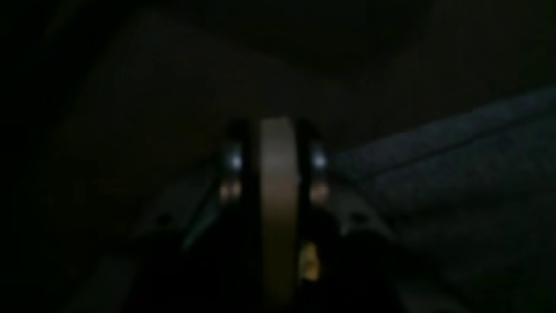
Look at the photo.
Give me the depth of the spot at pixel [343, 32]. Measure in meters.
0.22 meters
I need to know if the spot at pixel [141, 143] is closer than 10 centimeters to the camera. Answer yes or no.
no
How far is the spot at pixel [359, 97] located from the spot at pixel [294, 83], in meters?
0.03 meters
